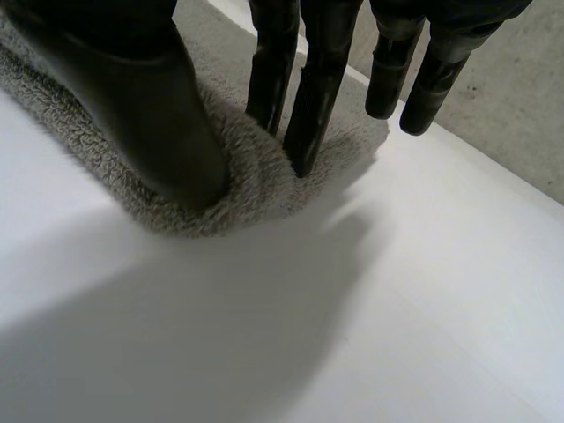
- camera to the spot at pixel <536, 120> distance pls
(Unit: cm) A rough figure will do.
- 55 cm
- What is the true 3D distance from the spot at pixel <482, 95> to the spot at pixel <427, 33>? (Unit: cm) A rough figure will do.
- 14 cm
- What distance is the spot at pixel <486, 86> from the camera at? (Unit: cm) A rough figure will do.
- 57 cm
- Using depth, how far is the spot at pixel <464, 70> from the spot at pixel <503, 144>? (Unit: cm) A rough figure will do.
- 14 cm
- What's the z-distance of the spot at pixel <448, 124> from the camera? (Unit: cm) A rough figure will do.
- 62 cm
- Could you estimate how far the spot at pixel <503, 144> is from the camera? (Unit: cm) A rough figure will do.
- 58 cm
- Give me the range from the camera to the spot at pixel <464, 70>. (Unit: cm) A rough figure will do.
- 58 cm
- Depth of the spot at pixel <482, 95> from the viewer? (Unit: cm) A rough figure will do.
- 58 cm
